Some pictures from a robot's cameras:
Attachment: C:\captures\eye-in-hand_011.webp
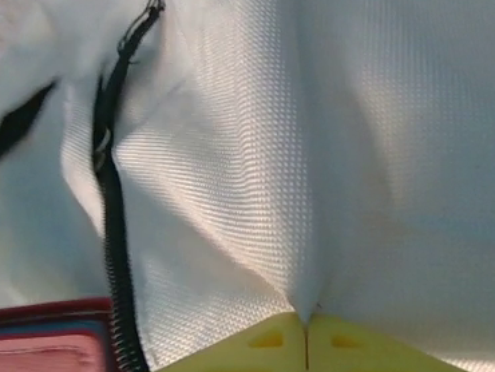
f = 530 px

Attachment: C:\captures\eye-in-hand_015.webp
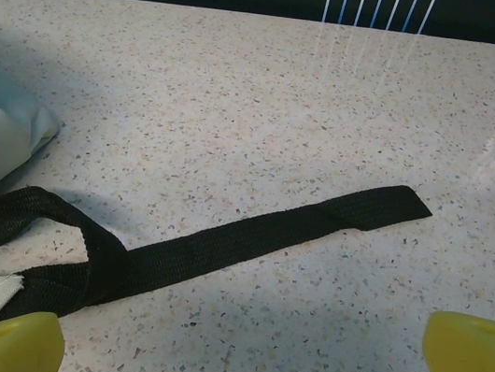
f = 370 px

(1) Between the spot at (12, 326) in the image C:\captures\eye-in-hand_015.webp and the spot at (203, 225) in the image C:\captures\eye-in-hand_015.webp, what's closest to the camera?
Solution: The spot at (12, 326) in the image C:\captures\eye-in-hand_015.webp is in front.
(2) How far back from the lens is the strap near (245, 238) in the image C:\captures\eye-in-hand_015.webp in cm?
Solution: It's 20.6 centimeters away.
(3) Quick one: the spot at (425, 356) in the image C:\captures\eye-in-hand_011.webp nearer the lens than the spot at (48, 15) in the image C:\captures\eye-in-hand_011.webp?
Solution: yep
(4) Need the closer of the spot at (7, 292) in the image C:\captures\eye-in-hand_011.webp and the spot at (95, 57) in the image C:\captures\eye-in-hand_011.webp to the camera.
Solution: The spot at (95, 57) in the image C:\captures\eye-in-hand_011.webp.
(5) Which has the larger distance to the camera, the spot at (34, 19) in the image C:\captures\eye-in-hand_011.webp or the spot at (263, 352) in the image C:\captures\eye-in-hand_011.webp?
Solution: The spot at (34, 19) in the image C:\captures\eye-in-hand_011.webp is deeper.
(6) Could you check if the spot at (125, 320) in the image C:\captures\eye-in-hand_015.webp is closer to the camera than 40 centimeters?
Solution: yep
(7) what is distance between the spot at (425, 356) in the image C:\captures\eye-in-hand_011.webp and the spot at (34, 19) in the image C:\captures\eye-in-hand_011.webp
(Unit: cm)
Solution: Roughly 29.5 centimeters in a straight line.
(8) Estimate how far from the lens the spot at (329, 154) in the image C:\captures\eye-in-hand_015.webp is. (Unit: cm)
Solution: Maybe 26.2 centimeters.
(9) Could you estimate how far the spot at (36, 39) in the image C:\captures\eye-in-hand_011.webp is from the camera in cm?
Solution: It's about 30.2 centimeters away.
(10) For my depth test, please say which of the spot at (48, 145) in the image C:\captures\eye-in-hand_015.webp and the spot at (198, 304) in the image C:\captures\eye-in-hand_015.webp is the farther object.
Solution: That would be the spot at (48, 145) in the image C:\captures\eye-in-hand_015.webp.
